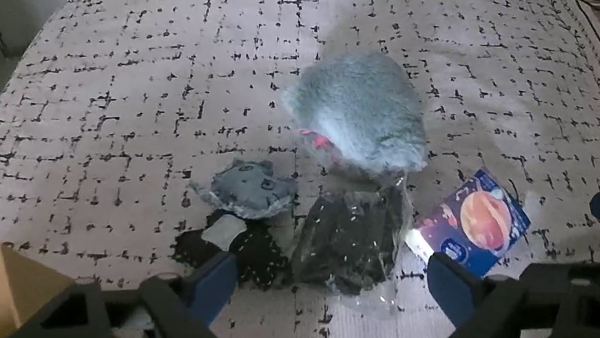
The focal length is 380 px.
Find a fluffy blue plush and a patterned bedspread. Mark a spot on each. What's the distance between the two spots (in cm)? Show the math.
Fluffy blue plush: at (358, 100), depth ≈ 22.4 cm
Patterned bedspread: at (158, 77), depth ≈ 32.1 cm
Difference in the image plane ≈ 18.4 cm
Depth difference = 32.1 - 22.4 = 9.7 cm
Distance = sqrt(difference in the image plane^2 + depth difference^2) = sqrt(18.4^2 + 9.7^2) = 20.8 cm
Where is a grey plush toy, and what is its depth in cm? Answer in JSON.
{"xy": [245, 189], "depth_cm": 23.8}
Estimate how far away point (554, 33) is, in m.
0.387
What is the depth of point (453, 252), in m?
0.202
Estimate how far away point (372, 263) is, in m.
0.197
